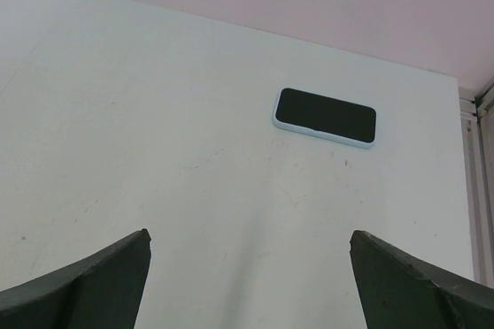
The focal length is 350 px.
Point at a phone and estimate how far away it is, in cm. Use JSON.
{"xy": [324, 117], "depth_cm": 49.7}
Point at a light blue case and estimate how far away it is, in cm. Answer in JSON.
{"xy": [285, 126], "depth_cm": 48.7}
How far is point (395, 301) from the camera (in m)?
0.10
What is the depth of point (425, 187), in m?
0.47
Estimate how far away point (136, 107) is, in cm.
48.8
